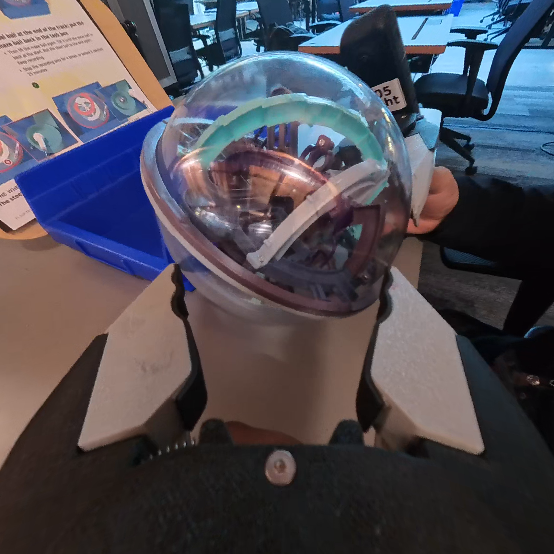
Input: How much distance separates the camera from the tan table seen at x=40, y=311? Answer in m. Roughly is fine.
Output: 0.29
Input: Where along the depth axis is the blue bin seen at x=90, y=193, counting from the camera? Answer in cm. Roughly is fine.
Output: 35
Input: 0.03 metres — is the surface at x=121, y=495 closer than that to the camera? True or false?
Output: False.
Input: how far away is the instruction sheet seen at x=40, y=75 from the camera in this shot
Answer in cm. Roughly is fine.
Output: 34
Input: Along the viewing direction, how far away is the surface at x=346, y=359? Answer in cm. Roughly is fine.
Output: 23
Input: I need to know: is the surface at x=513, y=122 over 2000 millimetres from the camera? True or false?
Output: True.
